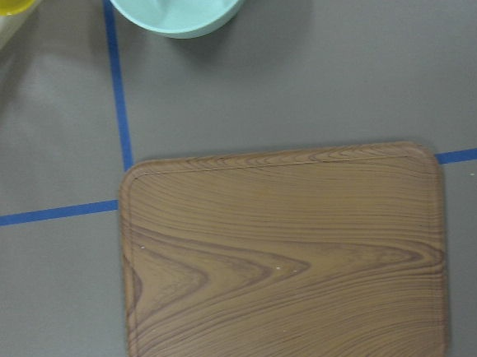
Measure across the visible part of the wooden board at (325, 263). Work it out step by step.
Actual size ~ 29.7 cm
Edges: (124, 273), (444, 258)
Apparent size = sqrt((444 - 124)**2 + (273 - 258)**2) = 320 px
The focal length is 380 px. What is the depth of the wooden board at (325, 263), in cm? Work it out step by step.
Distance = focal length * actual size / apparent size = 380 * 29.7 / 320 = 35.3 cm
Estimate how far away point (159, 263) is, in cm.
36.4
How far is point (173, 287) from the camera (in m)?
0.36
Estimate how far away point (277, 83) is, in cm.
36.7
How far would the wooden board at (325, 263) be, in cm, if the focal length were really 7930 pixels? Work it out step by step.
Distance = focal length * actual size / apparent size = 7930 * 29.7 / 320 = 736.0 cm
